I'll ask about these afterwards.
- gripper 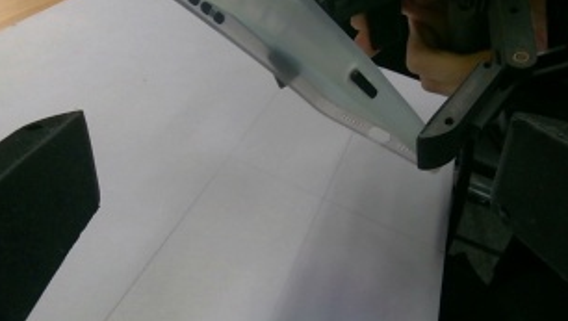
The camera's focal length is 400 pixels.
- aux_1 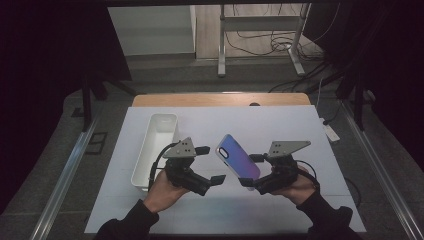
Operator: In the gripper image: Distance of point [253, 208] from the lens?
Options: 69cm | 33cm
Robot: 33cm
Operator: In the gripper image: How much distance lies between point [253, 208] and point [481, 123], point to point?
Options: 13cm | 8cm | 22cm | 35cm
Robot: 22cm
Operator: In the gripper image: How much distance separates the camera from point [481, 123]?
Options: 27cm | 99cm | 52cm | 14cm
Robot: 14cm
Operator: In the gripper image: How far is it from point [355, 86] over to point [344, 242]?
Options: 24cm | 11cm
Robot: 24cm
